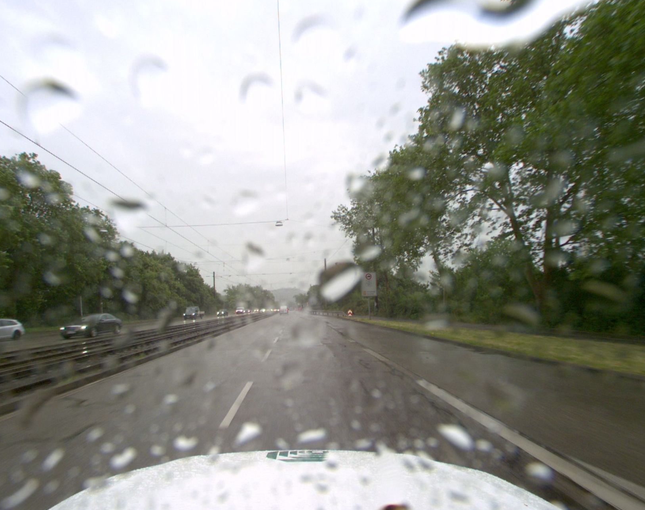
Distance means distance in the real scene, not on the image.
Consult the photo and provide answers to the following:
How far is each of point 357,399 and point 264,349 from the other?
26.1 feet

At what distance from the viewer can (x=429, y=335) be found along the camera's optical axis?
18.3 meters

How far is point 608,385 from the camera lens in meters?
7.45

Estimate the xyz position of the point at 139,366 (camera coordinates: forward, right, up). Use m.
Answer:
(9.59, -4.89, -2.92)

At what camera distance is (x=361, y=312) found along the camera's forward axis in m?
57.6

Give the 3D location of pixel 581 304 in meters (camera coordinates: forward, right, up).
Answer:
(20.41, 13.01, -2.61)

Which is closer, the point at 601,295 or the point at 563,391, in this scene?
the point at 563,391

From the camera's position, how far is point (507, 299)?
2659 cm

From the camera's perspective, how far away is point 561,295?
21.9m

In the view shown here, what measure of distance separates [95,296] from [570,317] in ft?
166

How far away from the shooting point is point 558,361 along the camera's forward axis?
10.3m

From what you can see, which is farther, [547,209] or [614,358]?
[547,209]

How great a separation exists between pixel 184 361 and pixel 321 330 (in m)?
14.4

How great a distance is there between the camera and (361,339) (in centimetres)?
1721

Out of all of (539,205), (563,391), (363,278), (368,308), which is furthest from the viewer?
(368,308)

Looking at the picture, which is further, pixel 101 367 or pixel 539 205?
pixel 539 205

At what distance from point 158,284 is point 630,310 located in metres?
62.6

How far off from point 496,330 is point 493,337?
15.9 feet

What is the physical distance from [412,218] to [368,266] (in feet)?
58.4

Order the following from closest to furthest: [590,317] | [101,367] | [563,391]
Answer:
[563,391] → [101,367] → [590,317]

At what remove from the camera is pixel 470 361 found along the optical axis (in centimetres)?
1040

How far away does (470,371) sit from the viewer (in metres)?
8.93

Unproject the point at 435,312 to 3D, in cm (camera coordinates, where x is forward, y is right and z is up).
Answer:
(3447, 988, -513)
